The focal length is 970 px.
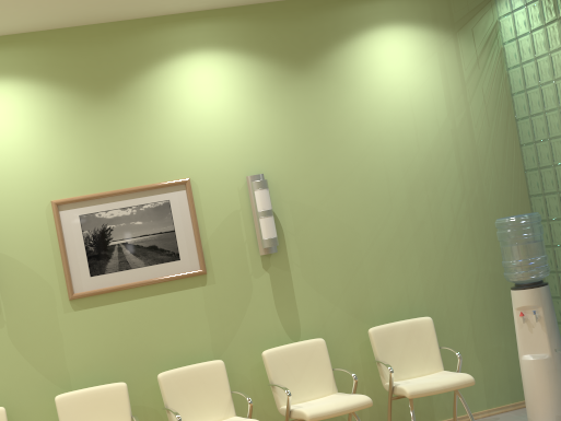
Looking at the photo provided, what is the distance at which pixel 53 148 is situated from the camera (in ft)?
21.7

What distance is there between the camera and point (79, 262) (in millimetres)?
6626

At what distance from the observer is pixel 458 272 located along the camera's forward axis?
7.54 meters

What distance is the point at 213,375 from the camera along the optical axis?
670 centimetres

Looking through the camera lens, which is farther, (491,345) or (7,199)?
(491,345)

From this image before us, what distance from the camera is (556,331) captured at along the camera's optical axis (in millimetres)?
6703

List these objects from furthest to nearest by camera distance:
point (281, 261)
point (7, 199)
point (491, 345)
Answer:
1. point (491, 345)
2. point (281, 261)
3. point (7, 199)

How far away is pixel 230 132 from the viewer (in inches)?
277

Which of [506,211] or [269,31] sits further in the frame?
[506,211]

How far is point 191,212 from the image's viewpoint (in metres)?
6.89

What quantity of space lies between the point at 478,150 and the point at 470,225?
1.92 feet

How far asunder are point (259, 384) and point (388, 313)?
113cm

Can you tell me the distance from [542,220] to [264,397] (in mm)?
2553

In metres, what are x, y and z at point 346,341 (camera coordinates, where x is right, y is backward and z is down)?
(0.48, -7.21, 0.97)

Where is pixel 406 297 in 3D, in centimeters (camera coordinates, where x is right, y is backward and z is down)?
(94, -739, 66)

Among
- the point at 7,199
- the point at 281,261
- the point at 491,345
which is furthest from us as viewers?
the point at 491,345

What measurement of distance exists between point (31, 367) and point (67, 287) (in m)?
0.60

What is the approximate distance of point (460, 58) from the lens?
25.1 feet

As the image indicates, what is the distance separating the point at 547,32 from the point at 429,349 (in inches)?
95.3

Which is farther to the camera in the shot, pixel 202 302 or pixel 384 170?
pixel 384 170

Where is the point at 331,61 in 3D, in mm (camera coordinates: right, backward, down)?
(375, -7318, -1101)

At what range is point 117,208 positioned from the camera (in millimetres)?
6736

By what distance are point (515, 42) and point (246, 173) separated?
7.60 feet
